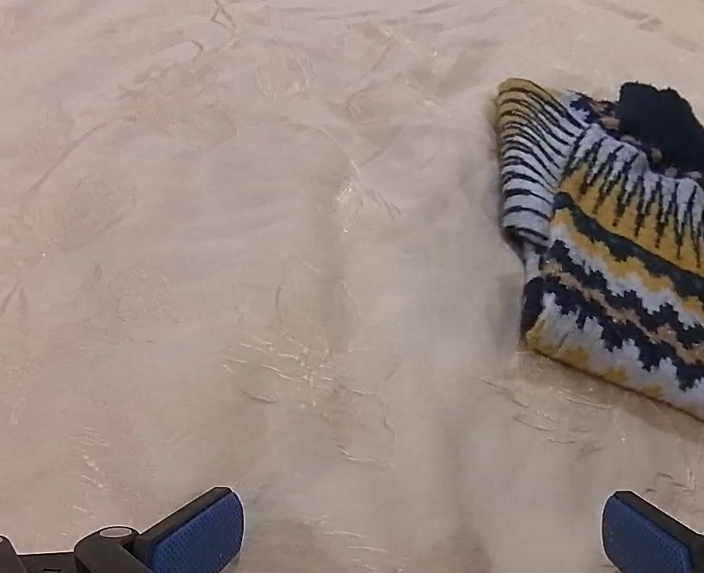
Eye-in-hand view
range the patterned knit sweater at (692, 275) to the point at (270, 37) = 27.0 cm
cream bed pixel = (128, 212)
